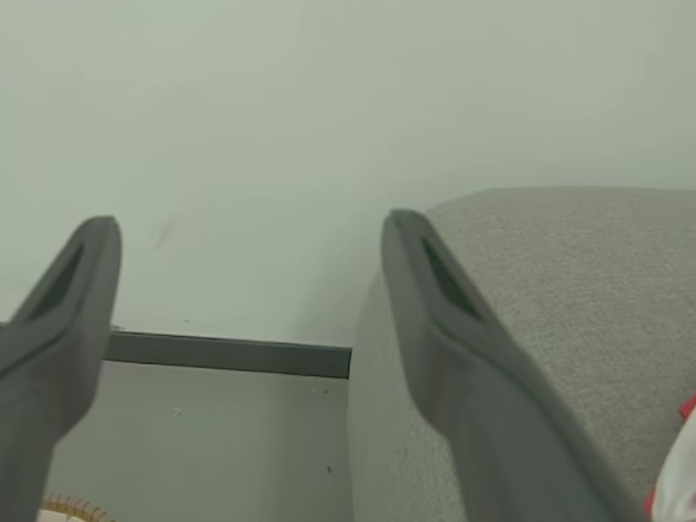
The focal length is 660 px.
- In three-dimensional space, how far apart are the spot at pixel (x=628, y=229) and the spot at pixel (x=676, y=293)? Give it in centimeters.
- about 7.0 centimeters
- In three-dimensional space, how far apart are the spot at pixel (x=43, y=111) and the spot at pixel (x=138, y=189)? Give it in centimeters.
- about 11.8 centimeters
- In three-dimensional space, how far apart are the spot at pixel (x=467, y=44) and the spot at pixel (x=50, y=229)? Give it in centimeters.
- about 44.1 centimeters
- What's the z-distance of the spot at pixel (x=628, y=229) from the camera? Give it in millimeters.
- about 441 millimeters
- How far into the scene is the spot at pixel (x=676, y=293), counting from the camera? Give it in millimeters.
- about 380 millimeters
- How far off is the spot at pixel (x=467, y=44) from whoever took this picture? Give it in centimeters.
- about 56.5 centimeters
